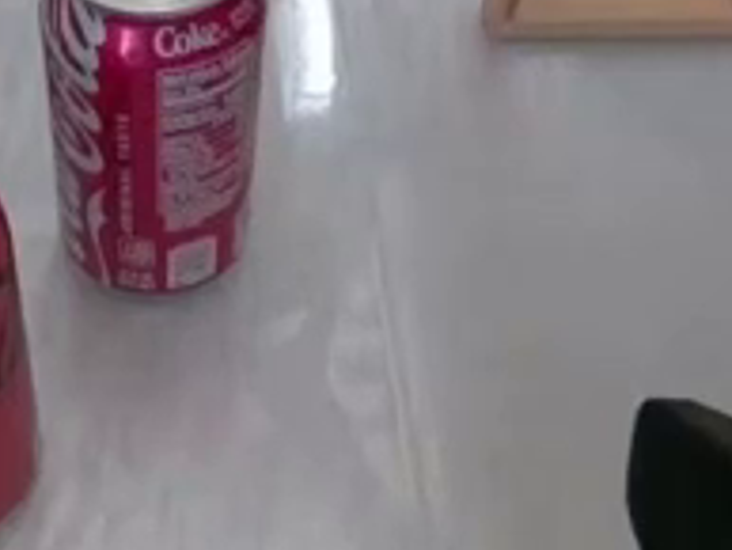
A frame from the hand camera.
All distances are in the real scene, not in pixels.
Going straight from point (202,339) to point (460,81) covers 16.3 centimetres.
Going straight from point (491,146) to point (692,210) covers 7.3 centimetres.
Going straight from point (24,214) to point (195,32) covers 13.8 centimetres.
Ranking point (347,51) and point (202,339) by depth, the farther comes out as point (347,51).
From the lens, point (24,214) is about 43.6 centimetres away.
